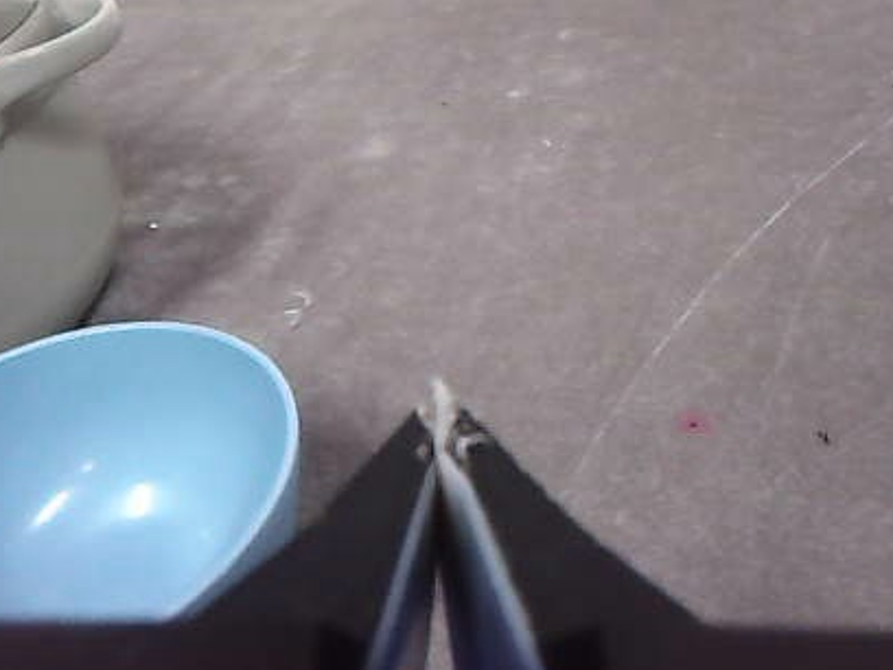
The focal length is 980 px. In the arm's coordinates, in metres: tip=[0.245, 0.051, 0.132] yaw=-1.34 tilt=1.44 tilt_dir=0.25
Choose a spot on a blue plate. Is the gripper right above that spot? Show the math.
Blue plate: at (55, 476)
Where the gripper would land: below the picture
Offset right in the picture ≈ -0.121 m
Offset up in the picture ≈ 0.112 m
Picture right, in the arm's axes = (cos(yaw), sin(yaw)) = (cos(-1.34), sin(-1.34)) = (0.229, -0.973)
Picture up, in the arm's axes = (-sin(yaw), cos(yaw)) = (0.973, 0.229)
Move = offset right × picture right + offset up × picture up = -0.121 × (0.229, -0.973) + 0.112 × (0.973, 0.229) = (0.081, 0.143) m
New position = tip + move = (0.245, 0.051) + (0.081, 0.143) = (0.326, 0.194) m
Length of the move = √(0.081² + 0.143²) = 0.164 m
Lined up (within 0.02 m)? 0.164 ≥ 0.02, so no
